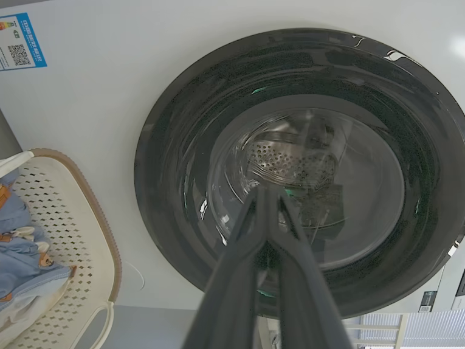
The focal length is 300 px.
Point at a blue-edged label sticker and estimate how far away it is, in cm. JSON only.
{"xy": [1, 36], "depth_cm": 34.6}
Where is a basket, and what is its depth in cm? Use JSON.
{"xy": [50, 185], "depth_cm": 40.9}
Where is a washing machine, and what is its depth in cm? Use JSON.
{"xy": [366, 85], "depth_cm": 32.7}
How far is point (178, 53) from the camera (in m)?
0.336
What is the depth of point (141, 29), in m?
0.328
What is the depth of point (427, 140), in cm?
34.4
